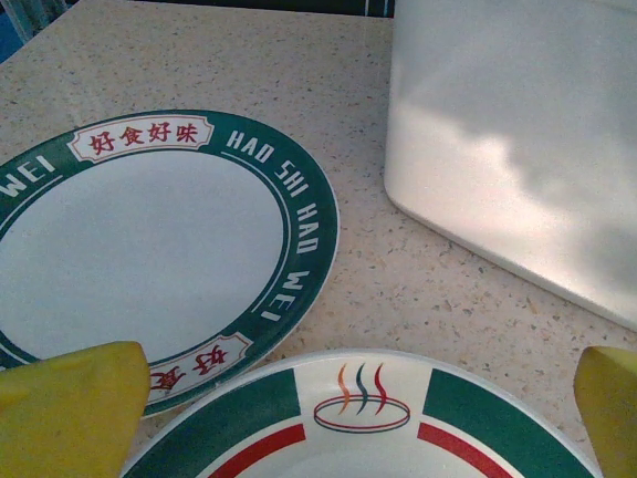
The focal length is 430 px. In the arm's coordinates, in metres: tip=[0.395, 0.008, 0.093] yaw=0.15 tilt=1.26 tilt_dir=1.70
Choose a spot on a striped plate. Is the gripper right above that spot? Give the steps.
Striped plate: pixel (365, 412)
Spot straight below the gripper: (342, 472)
Error right in the picture ≈ 0.008 m
Error up in the picture ≈ 0.018 m
Picture right, in the arm's axes = (cos(yaw), sin(yaw)) = (cos(0.15), sin(0.15)) = (0.989, 0.149)
Picture up, in the arm's axes = (-sin(yaw), cos(yaw)) = (-0.149, 0.989)
Move = error right · picture right + error up · picture up = 0.008 · (0.989, 0.149) + 0.018 · (-0.149, 0.989) = (0.005, 0.019) m
Goal = tip + move = (0.395, 0.008) + (0.005, 0.019) = (0.400, 0.027) m
Distance to move = √(0.005² + 0.019²) = 0.01965 m
Lined up (within 0.02 m)? 0.01965 < 0.02, so yes
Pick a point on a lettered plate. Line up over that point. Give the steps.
Lettered plate: pixel (144, 246)
Spot straight below the gripper: (342, 472)
Error right in the picture ≈ -0.098 m
Error up in the picture ≈ 0.091 m
Picture right, in the arm's axes = (cos(yaw), sin(yaw)) = (cos(0.15), sin(0.15)) = (0.989, 0.149)
Picture up, in the arm's axes = (-sin(yaw), cos(yaw)) = (-0.149, 0.989)
Move = error right · picture right + error up · picture up = -0.098 · (0.989, 0.149) + 0.091 · (-0.149, 0.989) = (-0.110, 0.075) m
Goal = tip + move = (0.395, 0.008) + (-0.110, 0.075) = (0.285, 0.083) m
Distance to move = √((-0.110)² + 0.075²) = 0.133 m
Lined up to begin with (within 0.02 m)? 0.133 ≥ 0.02, so no
